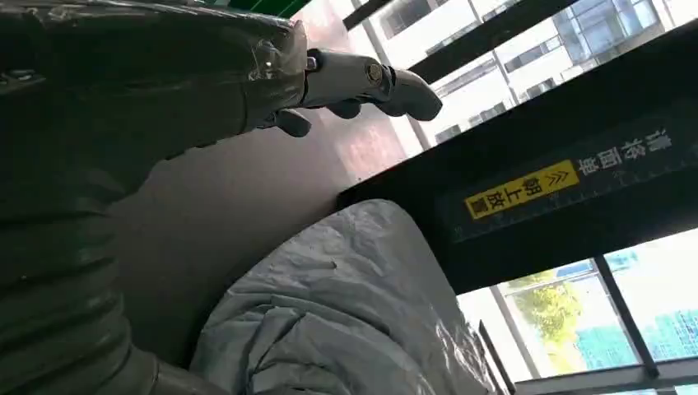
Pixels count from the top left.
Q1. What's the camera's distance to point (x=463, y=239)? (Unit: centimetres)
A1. It's 34.3 centimetres away.

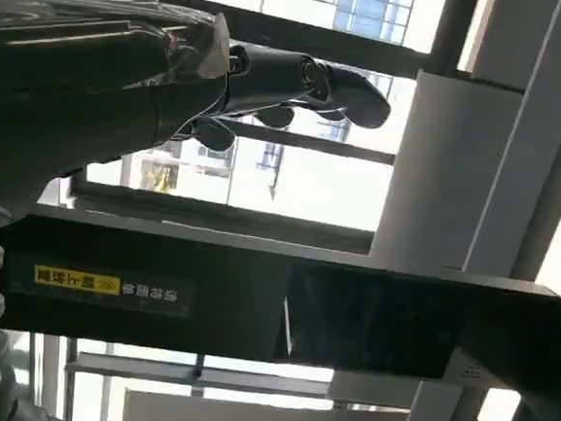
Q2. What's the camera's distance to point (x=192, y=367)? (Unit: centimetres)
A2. It's 178.0 centimetres away.

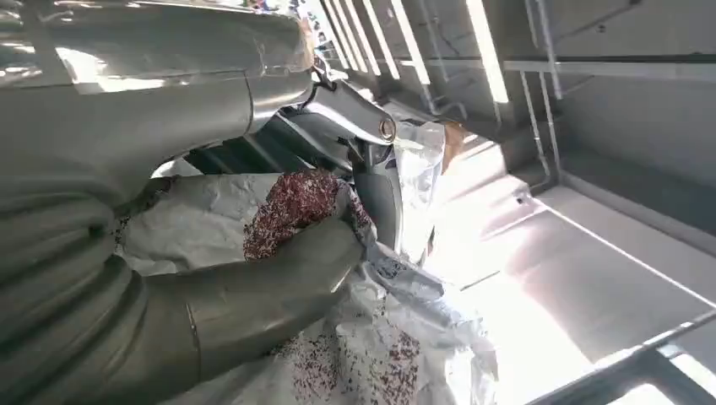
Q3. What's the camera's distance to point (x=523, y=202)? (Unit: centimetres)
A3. It's 242.9 centimetres away.

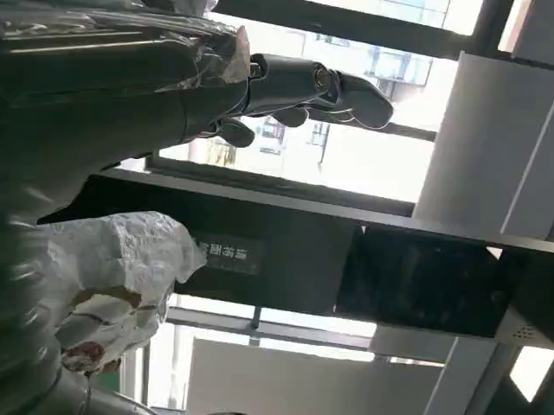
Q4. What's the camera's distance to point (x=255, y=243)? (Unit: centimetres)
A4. It's 46.0 centimetres away.

